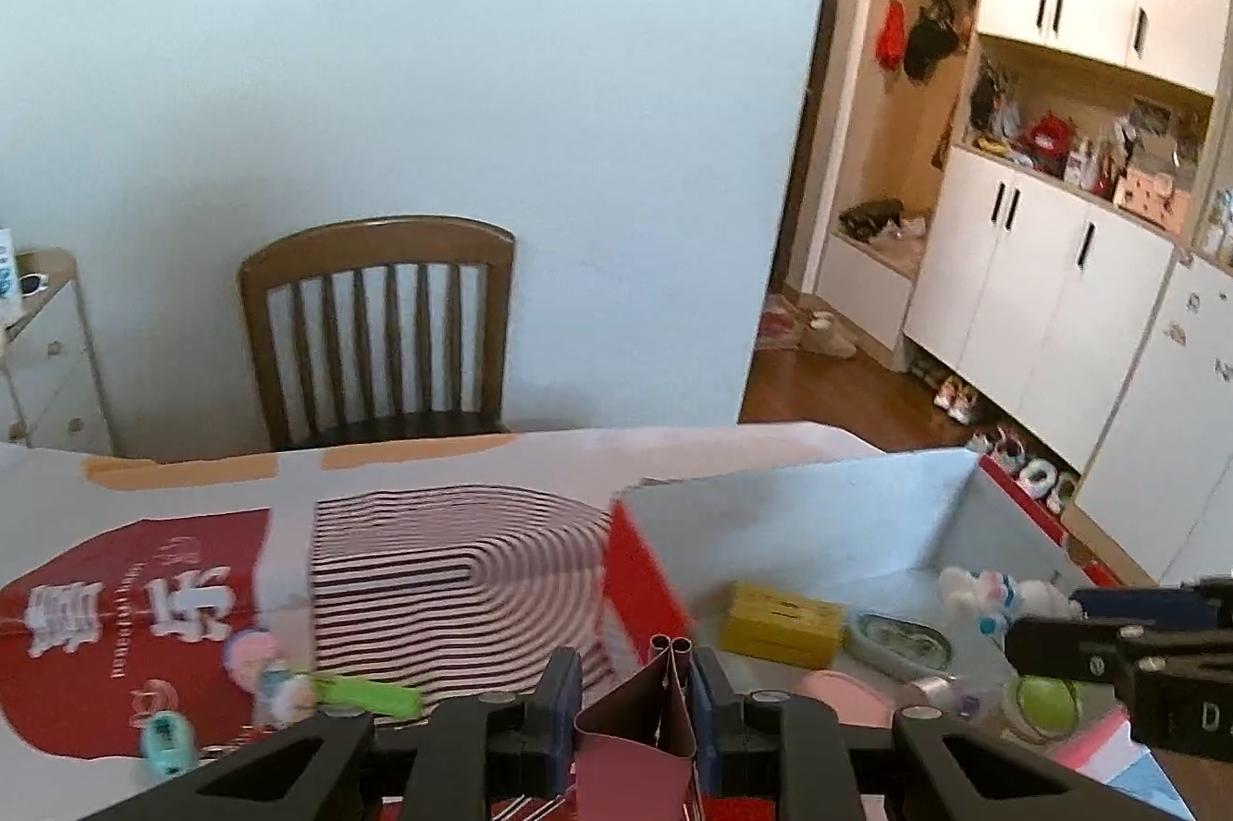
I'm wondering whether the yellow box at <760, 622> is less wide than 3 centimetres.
no
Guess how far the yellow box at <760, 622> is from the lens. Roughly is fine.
41 centimetres
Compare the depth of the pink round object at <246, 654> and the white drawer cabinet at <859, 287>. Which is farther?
the white drawer cabinet
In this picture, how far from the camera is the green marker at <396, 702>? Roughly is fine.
35 centimetres
